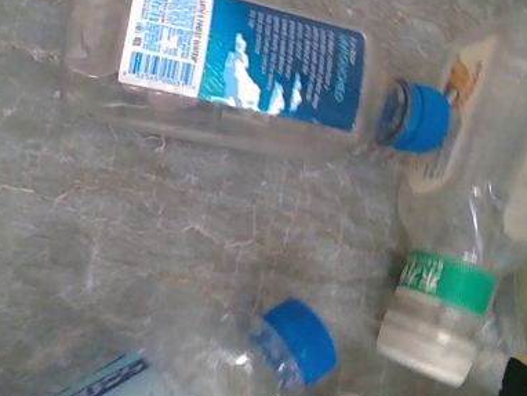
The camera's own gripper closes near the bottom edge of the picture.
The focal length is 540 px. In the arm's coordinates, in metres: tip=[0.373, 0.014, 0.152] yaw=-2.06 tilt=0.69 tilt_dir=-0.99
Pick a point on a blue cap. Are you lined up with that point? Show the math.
Blue cap: pixel (291, 318)
Where the gripper would land if lowered straight down: (115, 315)
Offset right in the picture ≈ 0.061 m
Offset up in the picture ≈ 0.000 m
Picture right, in the arm's axes = (cos(yaw), sin(yaw)) = (cos(-2.06), sin(-2.06)) = (-0.470, -0.883)
Picture up, in the arm's axes = (-sin(yaw), cos(yaw)) = (0.883, -0.470)
Move = offset right * picture right + offset up * picture up = 0.061 * (-0.470, -0.883) + 0.000 * (0.883, -0.470) = (-0.029, -0.054) m
Goal = tip + move = (0.373, 0.014) + (-0.029, -0.054) = (0.344, -0.040) m
Length of the move = sqrt((-0.029)^2 + (-0.054)^2) = 0.061 m
Lined up (within 0.02 m)? 0.061 >= 0.02, so no
